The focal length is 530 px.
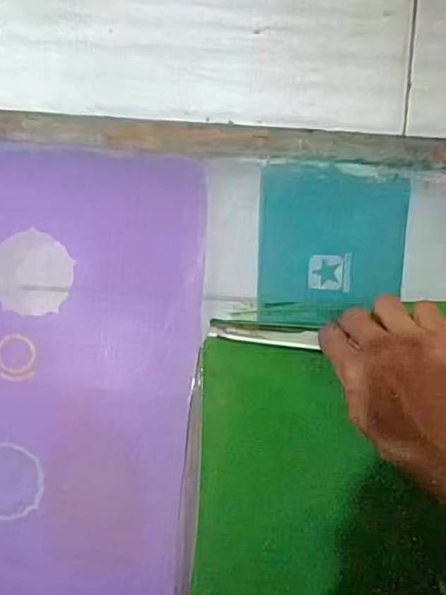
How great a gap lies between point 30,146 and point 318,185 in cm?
24.1

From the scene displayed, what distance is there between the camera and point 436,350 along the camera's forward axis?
34.2 centimetres

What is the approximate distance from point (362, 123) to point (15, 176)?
0.978 ft

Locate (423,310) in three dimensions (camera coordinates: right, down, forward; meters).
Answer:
(0.140, 0.012, 0.368)

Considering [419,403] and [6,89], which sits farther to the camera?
[6,89]

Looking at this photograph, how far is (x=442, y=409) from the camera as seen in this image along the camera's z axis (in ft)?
1.04

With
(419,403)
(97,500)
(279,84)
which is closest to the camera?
(419,403)

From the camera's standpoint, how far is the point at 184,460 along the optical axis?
0.43 m

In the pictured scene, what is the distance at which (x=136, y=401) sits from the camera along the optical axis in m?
0.45

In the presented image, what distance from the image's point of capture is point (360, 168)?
46.1cm

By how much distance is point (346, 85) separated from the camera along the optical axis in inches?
19.67

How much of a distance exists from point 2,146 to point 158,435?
0.885ft

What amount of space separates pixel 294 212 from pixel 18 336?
25.5 centimetres

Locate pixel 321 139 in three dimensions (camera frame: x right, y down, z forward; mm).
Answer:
(82, -123, 464)

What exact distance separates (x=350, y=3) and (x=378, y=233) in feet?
0.68

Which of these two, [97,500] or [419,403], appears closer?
[419,403]

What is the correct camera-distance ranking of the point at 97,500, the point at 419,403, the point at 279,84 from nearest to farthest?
the point at 419,403 → the point at 97,500 → the point at 279,84

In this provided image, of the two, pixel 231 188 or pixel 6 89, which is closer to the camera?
pixel 231 188

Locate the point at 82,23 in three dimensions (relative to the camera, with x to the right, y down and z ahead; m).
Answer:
(-0.122, -0.232, 0.519)

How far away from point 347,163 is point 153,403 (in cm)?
25.7

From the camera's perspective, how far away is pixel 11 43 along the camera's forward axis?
1.697ft

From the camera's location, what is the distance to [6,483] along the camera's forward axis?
0.44 m

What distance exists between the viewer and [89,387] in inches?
17.80
